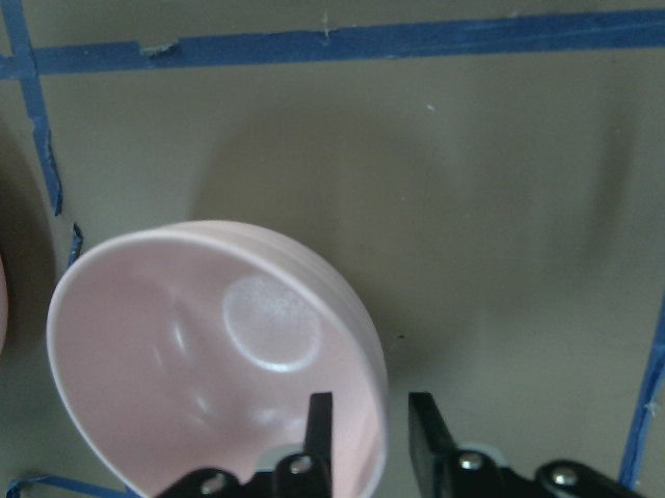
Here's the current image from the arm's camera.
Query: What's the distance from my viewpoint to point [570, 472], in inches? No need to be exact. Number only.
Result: 4
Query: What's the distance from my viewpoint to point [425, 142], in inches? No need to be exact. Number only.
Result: 6
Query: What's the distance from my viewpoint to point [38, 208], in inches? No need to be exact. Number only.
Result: 8
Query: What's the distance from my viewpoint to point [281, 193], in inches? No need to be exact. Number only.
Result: 7
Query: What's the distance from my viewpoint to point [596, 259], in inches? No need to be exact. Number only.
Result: 6
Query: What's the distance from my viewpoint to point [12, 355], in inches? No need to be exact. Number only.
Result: 10
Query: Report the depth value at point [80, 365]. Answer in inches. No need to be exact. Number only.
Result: 7
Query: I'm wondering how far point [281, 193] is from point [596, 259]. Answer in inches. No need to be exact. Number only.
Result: 4
